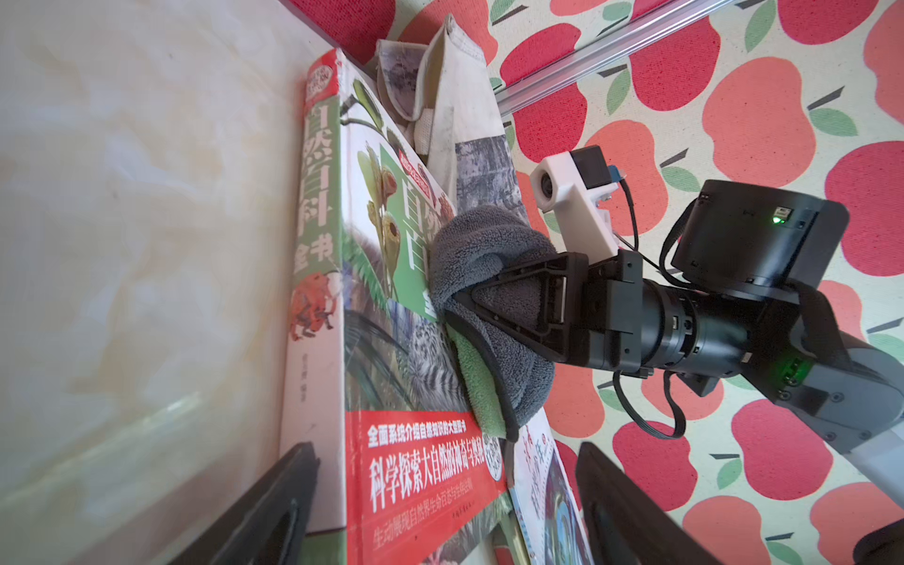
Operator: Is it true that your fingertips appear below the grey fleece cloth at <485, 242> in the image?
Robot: yes
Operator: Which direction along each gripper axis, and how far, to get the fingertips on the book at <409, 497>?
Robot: 0.014 m left; 0.032 m down; 0.007 m forward
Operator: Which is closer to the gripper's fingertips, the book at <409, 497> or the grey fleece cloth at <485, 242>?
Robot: the book
